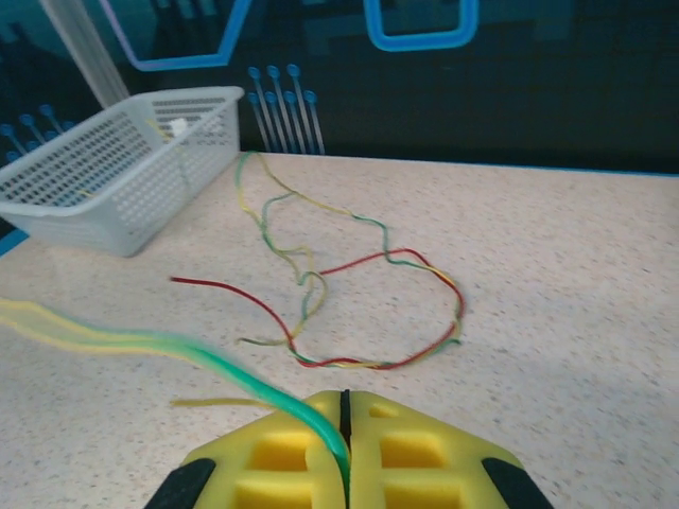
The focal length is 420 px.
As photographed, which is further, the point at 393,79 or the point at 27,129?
the point at 27,129

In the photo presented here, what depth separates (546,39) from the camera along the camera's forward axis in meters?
0.443

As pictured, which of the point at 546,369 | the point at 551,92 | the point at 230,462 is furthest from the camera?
the point at 551,92

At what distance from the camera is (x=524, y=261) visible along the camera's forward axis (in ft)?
1.317

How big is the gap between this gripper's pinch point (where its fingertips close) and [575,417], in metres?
0.260

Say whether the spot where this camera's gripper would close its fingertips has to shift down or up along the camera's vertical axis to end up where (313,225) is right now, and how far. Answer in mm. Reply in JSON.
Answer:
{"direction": "up", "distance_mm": 76}

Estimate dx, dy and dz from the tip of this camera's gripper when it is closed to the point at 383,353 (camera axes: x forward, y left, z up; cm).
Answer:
(26.1, -3.5, -4.6)

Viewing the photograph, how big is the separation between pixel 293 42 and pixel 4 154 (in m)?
0.505

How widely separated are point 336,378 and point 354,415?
10.89 inches

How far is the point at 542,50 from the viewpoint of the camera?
452mm

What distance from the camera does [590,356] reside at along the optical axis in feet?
1.032

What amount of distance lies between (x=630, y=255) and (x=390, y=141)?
34.6cm

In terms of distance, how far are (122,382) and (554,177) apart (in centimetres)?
51.8

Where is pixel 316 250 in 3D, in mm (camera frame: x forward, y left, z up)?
(477, 28, 9)

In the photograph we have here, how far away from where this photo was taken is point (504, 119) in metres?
0.519

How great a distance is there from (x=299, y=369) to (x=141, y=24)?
0.642 meters

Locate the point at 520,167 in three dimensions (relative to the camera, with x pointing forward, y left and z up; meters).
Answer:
(0.550, -0.239, 0.122)

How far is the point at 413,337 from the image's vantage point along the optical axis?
1.183 ft

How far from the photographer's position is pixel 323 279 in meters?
0.440

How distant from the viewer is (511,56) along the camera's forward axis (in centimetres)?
46.9

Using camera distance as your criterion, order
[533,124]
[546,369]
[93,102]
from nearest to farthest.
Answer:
[546,369]
[533,124]
[93,102]

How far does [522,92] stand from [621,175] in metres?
0.148

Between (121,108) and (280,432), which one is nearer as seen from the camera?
(280,432)

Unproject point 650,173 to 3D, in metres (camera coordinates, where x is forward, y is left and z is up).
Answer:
(0.484, -0.365, 0.101)

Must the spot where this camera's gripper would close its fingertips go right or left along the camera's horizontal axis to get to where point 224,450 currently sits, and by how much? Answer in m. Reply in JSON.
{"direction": "left", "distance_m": 0.020}

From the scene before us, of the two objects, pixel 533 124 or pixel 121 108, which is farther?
pixel 121 108

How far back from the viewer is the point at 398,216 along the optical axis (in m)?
0.496
